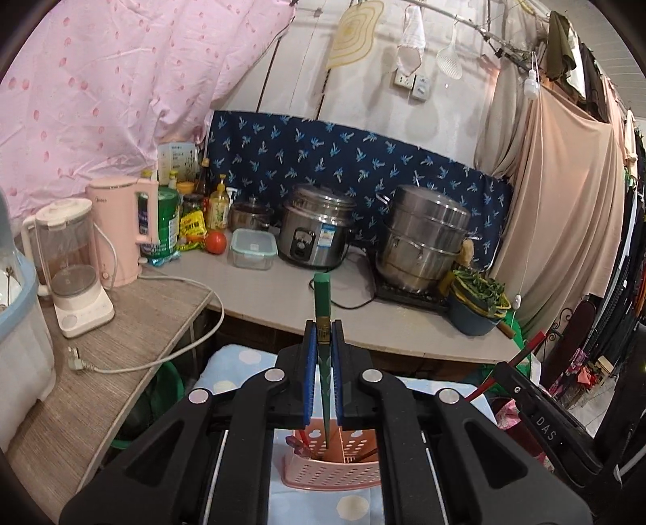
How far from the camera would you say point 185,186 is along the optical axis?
2.782 ft

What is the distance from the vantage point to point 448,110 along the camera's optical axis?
945 mm

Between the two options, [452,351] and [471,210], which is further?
[471,210]

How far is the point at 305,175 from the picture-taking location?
102.1cm

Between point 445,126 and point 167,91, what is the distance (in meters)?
1.211

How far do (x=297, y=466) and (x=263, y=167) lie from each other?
1068mm

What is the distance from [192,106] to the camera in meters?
0.727

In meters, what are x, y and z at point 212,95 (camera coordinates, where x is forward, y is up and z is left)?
(0.759, 0.670, 0.447)

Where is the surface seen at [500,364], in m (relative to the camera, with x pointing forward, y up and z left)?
(0.166, -0.092, -0.158)

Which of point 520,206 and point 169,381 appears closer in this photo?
point 169,381

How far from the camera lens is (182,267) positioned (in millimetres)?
656

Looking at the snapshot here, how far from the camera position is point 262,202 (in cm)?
109.6

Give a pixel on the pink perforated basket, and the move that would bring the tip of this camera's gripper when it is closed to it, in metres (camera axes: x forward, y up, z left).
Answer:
(332, 465), offset (0.075, -0.189, -0.010)

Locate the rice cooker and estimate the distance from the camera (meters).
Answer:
[317,232], 0.798 meters

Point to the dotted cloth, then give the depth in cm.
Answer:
(238, 360), 48.5 cm

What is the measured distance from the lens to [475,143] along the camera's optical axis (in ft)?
3.275

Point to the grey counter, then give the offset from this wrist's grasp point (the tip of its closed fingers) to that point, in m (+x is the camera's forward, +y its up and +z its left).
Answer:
[283,291], offset (0.570, -0.049, 0.116)

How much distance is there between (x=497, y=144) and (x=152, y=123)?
1468mm

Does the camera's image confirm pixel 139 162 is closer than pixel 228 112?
Yes

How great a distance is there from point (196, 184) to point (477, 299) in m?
1.124

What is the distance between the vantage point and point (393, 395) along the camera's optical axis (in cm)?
6.5

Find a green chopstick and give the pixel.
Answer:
[322,301]
